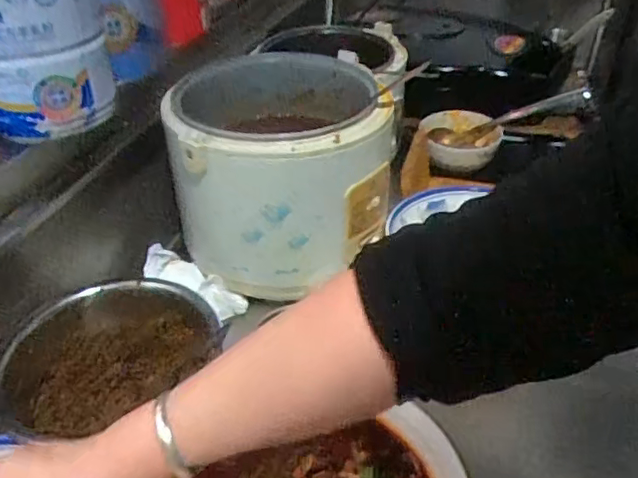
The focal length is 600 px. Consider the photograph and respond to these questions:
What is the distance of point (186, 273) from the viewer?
757 mm

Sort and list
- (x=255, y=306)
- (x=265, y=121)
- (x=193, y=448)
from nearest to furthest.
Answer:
(x=193, y=448) < (x=255, y=306) < (x=265, y=121)

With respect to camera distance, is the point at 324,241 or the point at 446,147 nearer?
the point at 324,241

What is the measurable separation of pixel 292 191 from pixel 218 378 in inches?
12.24

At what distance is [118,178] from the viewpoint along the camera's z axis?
689 mm

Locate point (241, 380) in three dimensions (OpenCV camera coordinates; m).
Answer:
(-0.043, 0.079, 0.331)

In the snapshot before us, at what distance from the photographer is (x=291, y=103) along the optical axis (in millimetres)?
813

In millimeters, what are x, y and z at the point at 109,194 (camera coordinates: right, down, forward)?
(-242, -51, 686)

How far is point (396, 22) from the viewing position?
1.077 metres

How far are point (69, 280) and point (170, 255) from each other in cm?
12.6

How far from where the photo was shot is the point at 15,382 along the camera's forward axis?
1.849ft

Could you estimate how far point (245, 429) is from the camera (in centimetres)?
33.7

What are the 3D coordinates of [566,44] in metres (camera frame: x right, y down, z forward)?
(0.464, -0.365, 1.116)

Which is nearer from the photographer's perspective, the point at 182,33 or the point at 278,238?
the point at 278,238

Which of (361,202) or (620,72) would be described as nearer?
(361,202)

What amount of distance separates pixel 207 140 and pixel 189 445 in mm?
348

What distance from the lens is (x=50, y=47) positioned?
0.534 metres

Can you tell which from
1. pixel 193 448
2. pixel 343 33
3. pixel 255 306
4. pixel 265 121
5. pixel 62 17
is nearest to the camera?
pixel 193 448

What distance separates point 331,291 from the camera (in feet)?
1.075

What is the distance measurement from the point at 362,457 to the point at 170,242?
1.287 feet

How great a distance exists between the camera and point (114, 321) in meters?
0.622

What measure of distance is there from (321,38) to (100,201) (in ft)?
1.652

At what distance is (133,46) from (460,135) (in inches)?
20.79
